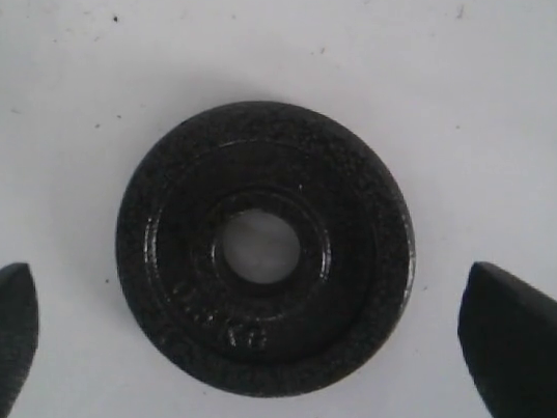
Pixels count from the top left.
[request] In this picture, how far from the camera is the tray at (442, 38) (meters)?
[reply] The tray at (442, 38) sits about 0.158 meters away.
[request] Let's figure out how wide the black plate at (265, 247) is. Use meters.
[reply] roughly 0.092 meters
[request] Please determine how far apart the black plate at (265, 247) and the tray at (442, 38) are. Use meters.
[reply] Close to 0.086 meters.
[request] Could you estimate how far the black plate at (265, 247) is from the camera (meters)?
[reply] 0.170 meters, roughly.
